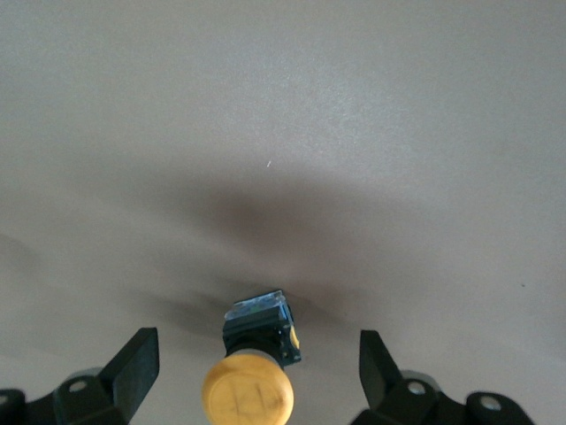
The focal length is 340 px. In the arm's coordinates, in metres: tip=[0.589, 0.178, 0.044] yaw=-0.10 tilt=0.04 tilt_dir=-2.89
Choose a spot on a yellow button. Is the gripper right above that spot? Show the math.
Yellow button: pixel (252, 372)
Where the gripper would land: (262, 338)
Offset right in the image ≈ -0.002 m
Offset up in the image ≈ -0.001 m
Image right, in the arm's axes = (cos(yaw), sin(yaw)) = (cos(-0.10), sin(-0.10)) = (0.995, -0.100)
Image up, in the arm's axes = (-sin(yaw), cos(yaw)) = (0.100, 0.995)
Move = offset right × image right + offset up × image up = -0.002 × (0.995, -0.100) + (-0.001) × (0.100, 0.995) = (-0.002, -0.001) m
Target = tip + move = (0.589, 0.178) + (-0.002, -0.001) = (0.587, 0.177) m
Length of the move = √((-0.002)² + (-0.001)²) = 0.002 m
Lined up (within 0.02 m)? 0.002 < 0.02, so yes
